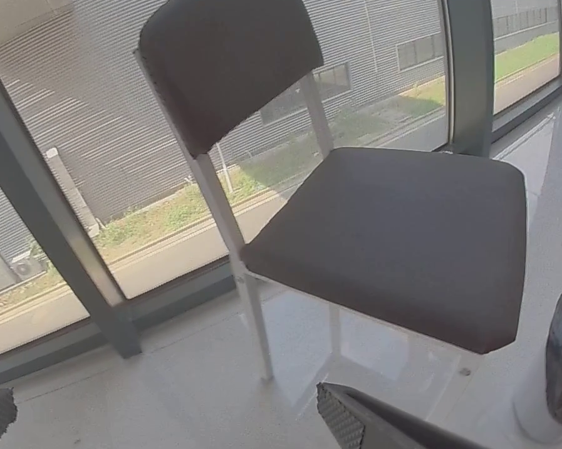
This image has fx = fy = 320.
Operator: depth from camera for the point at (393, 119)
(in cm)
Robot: Approximately 118cm.
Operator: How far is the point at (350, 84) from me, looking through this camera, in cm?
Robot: Approximately 102cm.
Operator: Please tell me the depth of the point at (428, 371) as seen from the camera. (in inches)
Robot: Approximately 29in.
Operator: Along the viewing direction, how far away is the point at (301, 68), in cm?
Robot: Approximately 56cm.
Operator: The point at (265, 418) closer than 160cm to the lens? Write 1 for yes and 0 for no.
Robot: 1
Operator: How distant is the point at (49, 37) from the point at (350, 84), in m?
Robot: Approximately 0.86m.
